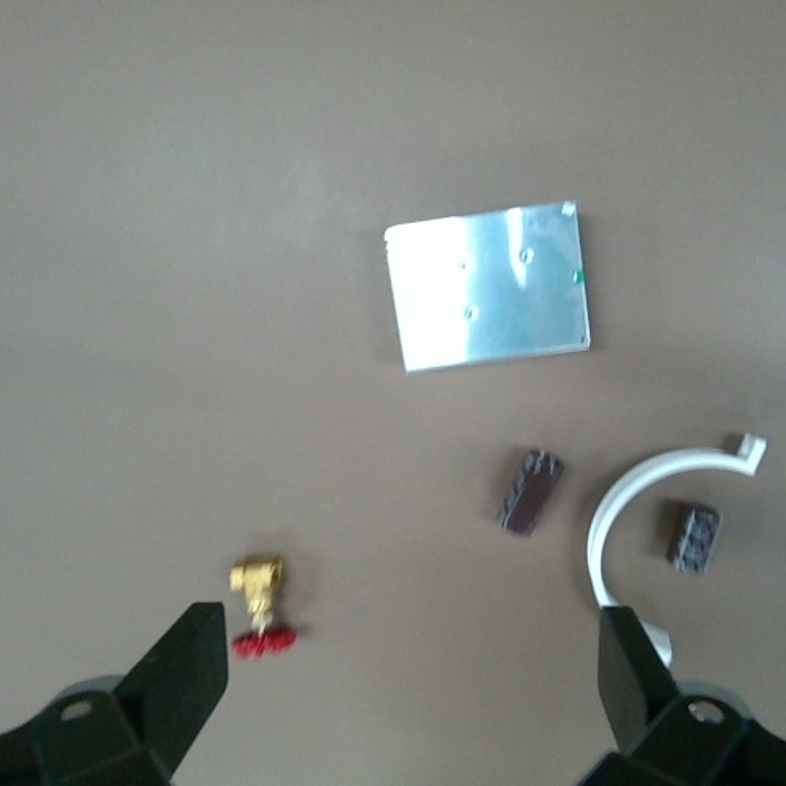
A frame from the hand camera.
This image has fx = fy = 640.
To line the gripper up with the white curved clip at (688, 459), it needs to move 18 cm right.
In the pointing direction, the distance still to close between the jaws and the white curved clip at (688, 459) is 30 cm.
